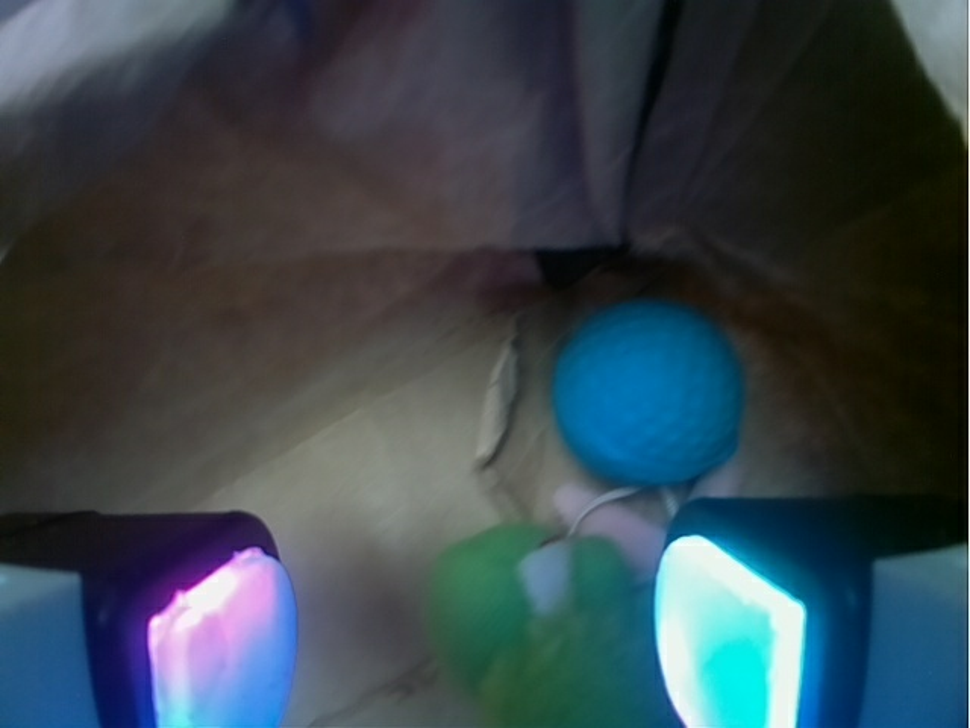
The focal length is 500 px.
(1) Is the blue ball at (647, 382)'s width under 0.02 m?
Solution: no
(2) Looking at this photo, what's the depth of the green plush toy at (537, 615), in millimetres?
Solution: 82 mm
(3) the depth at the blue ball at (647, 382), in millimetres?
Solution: 98 mm
